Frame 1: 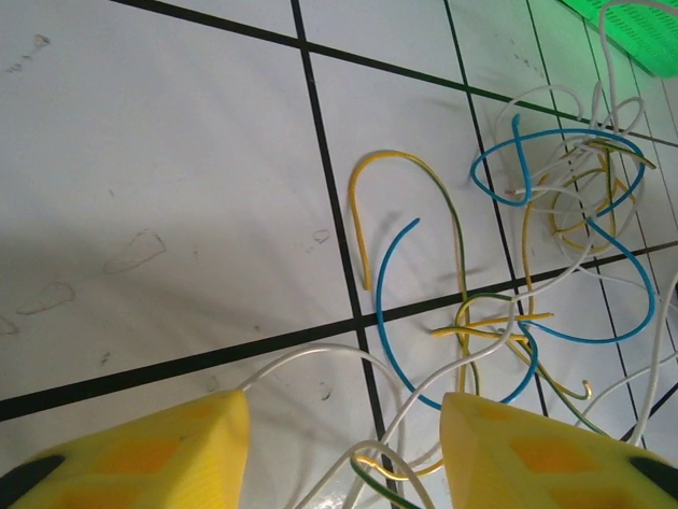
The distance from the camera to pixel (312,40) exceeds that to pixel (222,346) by 1.7 inches.
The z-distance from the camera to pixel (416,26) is 7.8 inches.
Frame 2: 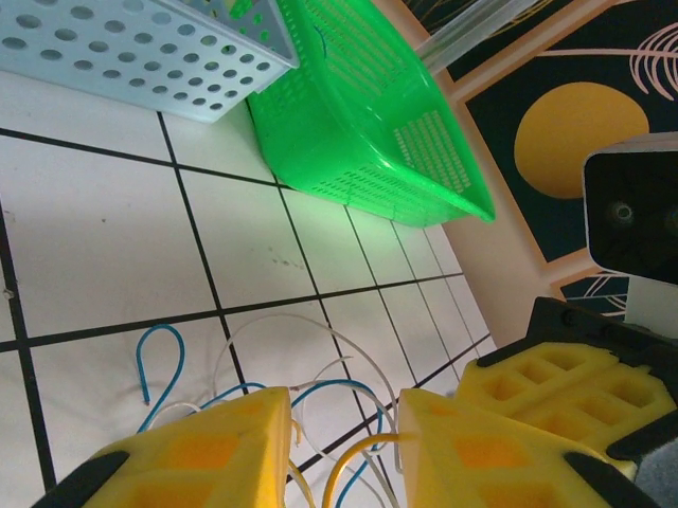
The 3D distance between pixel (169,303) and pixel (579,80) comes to 27.1 inches.
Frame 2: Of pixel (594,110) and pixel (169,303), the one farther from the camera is pixel (594,110).
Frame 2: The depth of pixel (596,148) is 24.6 inches.
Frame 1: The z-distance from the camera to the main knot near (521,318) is 7.6 inches.
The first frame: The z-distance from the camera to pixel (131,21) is 4.5 inches.
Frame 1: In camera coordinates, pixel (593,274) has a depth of 10.2 inches.
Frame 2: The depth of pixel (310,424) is 10.4 inches.
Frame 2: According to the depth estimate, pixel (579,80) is 25.1 inches from the camera.
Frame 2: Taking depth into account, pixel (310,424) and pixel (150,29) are 9.4 inches apart.
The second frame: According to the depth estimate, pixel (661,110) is 23.0 inches from the camera.
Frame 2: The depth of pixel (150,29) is 8.1 inches.
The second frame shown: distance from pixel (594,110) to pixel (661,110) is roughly 3.2 inches
